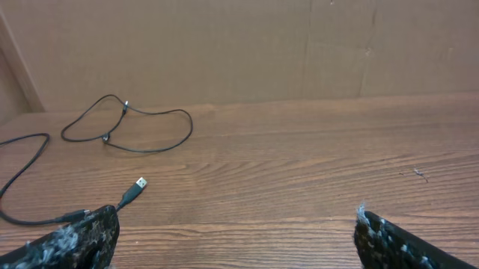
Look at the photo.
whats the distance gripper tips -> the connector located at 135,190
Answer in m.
0.291 m
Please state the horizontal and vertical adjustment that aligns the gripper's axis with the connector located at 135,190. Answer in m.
left 0.148 m and down 0.149 m
